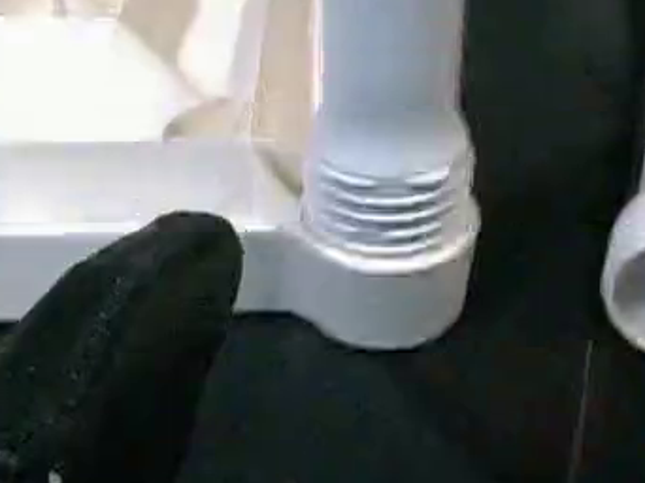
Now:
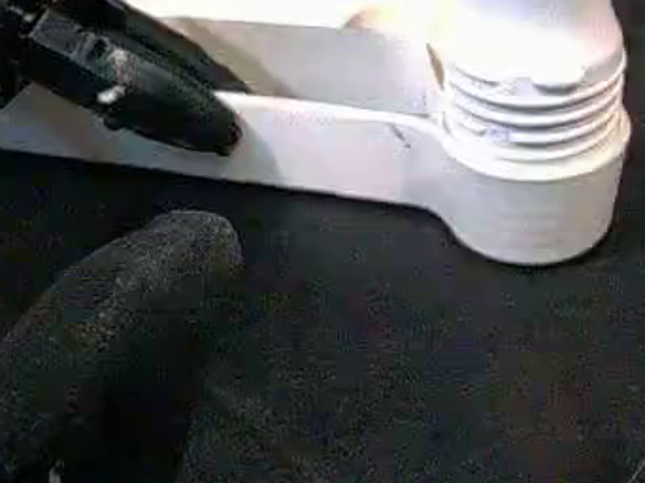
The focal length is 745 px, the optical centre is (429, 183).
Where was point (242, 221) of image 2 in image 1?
hidden
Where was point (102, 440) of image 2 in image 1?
on the gripper
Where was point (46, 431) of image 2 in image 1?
on the gripper
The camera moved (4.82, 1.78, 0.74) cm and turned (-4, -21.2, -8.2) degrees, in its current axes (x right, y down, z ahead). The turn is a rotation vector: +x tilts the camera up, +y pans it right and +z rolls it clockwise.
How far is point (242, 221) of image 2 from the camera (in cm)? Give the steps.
Match in image 1: hidden, so can't triangulate
Depth by eye ≈ 27.1 cm
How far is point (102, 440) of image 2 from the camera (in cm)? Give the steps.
Match in image 1: it moves with the camera, so can't triangulate
Depth by eye ≈ 6.8 cm
